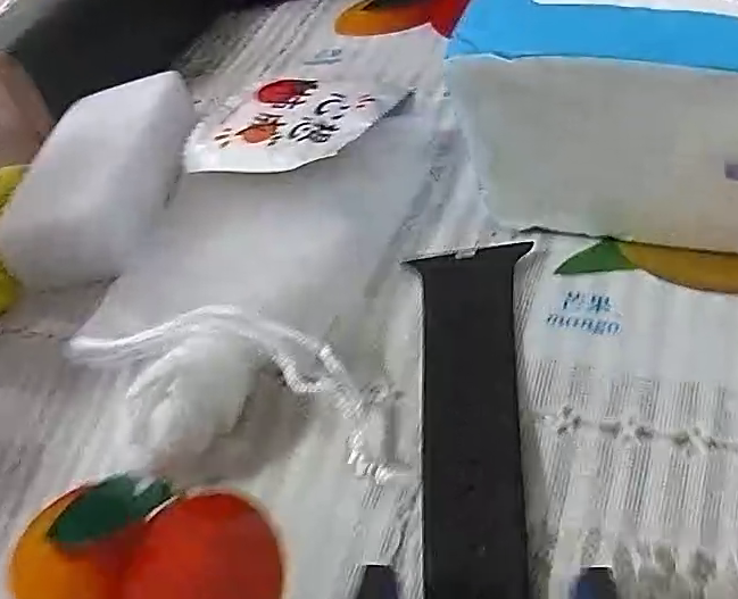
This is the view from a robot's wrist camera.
Measured from the camera, the closer of pixel column 301, row 548 and pixel column 160, row 312 is pixel column 301, row 548.
Of the pair pixel column 189, row 443 and pixel column 571, row 525, the one farther out is pixel column 189, row 443.
The z-distance from the camera to pixel column 30, row 382 is 0.203 m.
